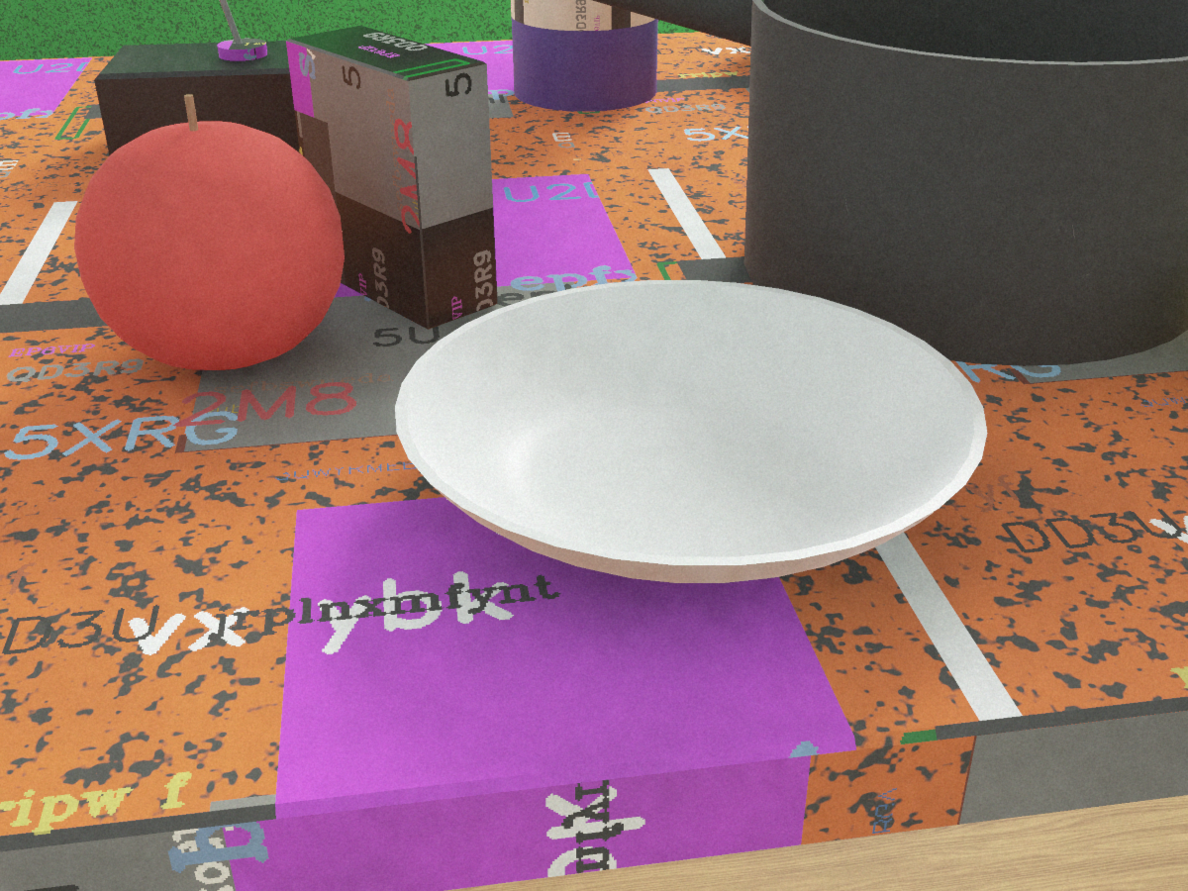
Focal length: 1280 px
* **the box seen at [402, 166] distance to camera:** 16.0 in
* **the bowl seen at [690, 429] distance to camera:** 14.4 in
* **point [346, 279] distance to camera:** 18.1 in
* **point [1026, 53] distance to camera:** 20.1 in
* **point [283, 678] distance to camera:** 11.0 in
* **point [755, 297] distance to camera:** 15.4 in
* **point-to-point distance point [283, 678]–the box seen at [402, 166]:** 7.4 in
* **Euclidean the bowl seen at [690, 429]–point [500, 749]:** 5.2 in
